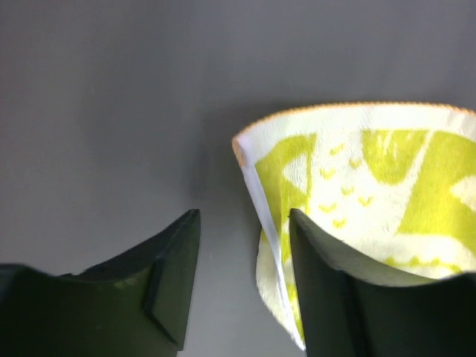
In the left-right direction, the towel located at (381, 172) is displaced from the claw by 9 cm to the right.
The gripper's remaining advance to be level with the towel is 4 cm.
